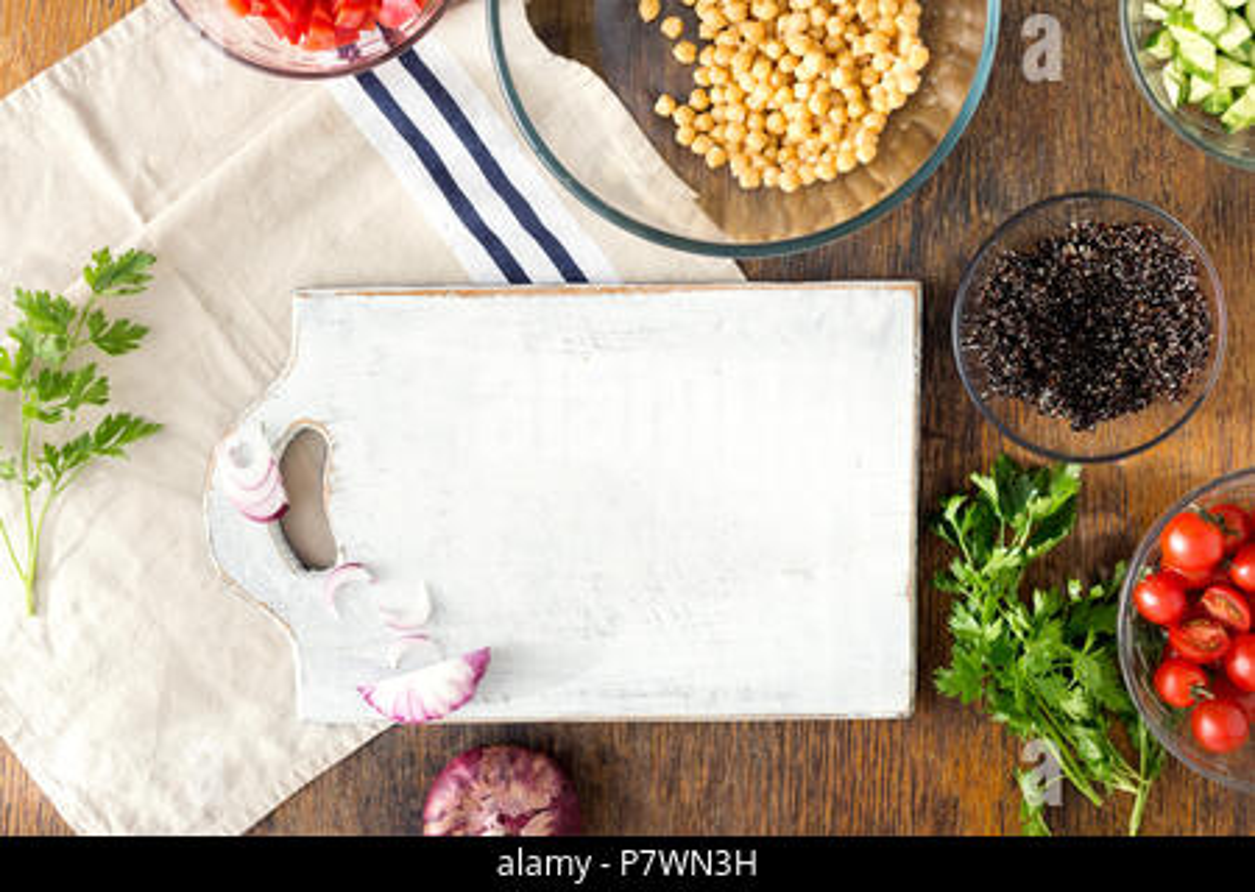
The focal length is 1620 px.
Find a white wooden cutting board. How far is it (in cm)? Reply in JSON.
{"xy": [609, 494], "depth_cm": 80.2}
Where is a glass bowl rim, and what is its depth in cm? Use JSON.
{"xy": [997, 241], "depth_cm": 79.3}
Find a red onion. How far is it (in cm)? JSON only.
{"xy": [503, 795], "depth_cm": 79.9}
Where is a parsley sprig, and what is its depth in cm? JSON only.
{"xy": [1038, 639], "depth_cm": 77.6}
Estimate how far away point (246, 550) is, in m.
0.802
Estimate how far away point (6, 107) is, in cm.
81.1
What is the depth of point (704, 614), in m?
0.806
